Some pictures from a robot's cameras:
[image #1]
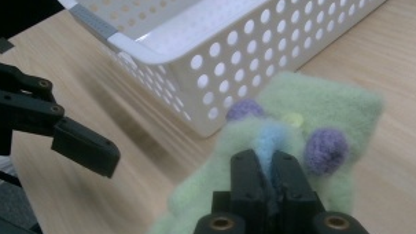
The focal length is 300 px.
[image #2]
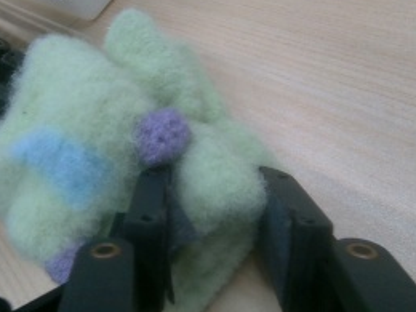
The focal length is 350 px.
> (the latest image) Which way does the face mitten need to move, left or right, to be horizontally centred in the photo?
right
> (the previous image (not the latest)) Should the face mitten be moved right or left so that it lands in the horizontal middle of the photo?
left
